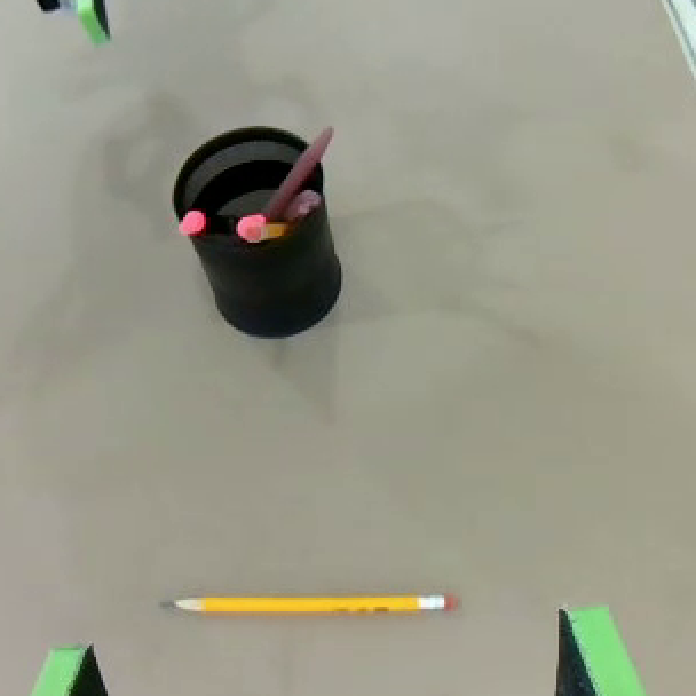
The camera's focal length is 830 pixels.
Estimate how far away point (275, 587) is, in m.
0.453
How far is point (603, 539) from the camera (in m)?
0.440
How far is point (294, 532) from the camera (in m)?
0.463
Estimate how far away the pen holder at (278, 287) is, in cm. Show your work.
Physical span ≈ 12.6 cm
Opposite edges: (221, 135), (310, 326)
Span in pixels = sqrt((310 - 221)^2 + (326 - 135)^2) = 211 px
Distance from the camera = focal length * physical span / span in pixels = 830 * 12.6 / 211 = 49.6 cm
